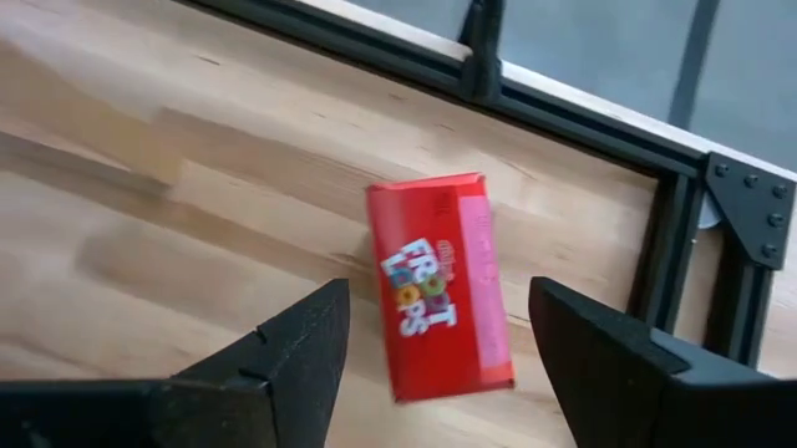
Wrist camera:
State the distance between the gripper fingertips and the red box. Give it in centimetres. No need to be exact. -> about 2 centimeters
